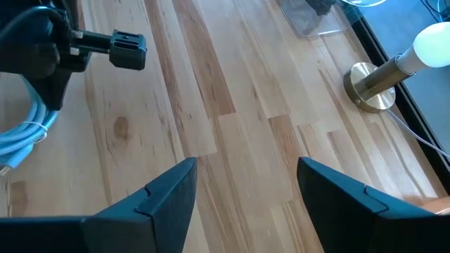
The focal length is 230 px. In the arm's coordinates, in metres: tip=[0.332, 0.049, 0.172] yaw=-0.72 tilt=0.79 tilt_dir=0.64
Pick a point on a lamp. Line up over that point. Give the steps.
Lamp: at (370, 81)
Where the gripper would land: (206, 202)
Offset right in the picture ≈ 0.276 m
Offset up in the picture ≈ 0.204 m
Picture right, in the arm's axes = (cos(yaw), sin(yaw)) = (cos(-0.72), sin(-0.72)) = (0.752, -0.659)
Picture up, in the arm's axes = (-sin(yaw), cos(yaw)) = (0.659, 0.752)
Move = offset right × picture right + offset up × picture up = 0.276 × (0.752, -0.659) + 0.204 × (0.659, 0.752) = (0.342, -0.028) m
Goal = tip + move = (0.332, 0.049) + (0.342, -0.028) = (0.674, 0.021) m
Distance to move = √(0.342² + (-0.028)²) = 0.343 m
Lined up before the move (within 0.02 m)? 0.343 ≥ 0.02, so no
